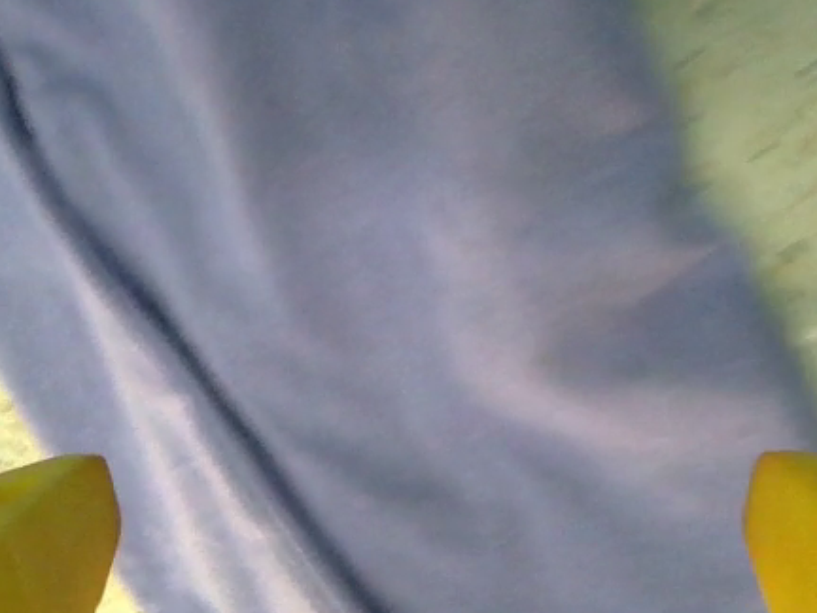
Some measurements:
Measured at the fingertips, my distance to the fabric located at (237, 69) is 0.093 meters.
